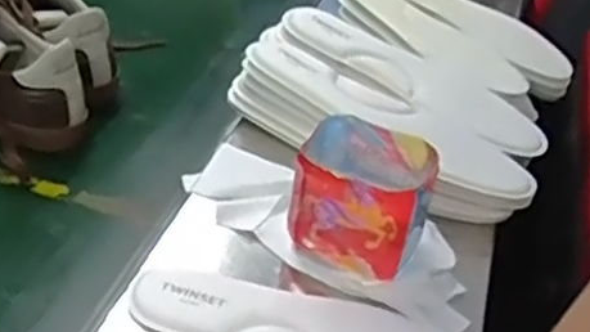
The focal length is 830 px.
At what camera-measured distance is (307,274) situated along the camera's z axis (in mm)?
606

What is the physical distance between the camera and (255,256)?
0.623 meters

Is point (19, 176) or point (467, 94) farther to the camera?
point (467, 94)

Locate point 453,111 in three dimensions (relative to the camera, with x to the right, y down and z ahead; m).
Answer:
(0.142, -0.049, 0.766)

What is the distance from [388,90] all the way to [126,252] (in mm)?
292

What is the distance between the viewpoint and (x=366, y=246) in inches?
22.65

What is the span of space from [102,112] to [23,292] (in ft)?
0.837

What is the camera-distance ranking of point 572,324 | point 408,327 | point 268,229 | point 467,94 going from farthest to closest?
point 467,94
point 268,229
point 408,327
point 572,324

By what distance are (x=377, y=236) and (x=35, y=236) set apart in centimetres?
27.1

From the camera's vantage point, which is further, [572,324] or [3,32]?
[3,32]

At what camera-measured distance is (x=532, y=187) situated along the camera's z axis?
69.1 centimetres

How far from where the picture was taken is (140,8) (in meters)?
1.926

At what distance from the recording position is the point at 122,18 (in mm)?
1930

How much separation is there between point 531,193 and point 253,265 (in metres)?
0.237

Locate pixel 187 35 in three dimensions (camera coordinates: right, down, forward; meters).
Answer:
(-0.261, -0.315, 1.989)

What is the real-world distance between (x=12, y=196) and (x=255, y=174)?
0.673 ft

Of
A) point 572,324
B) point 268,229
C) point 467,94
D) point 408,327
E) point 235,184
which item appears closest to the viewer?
point 572,324

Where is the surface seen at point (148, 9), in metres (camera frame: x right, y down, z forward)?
(-0.344, -0.368, 1.929)

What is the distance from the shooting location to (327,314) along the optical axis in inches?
22.50

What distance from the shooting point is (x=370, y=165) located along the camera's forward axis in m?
0.631

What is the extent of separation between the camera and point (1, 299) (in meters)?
0.578

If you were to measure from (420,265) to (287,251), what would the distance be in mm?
97

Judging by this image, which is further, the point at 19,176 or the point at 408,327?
the point at 19,176
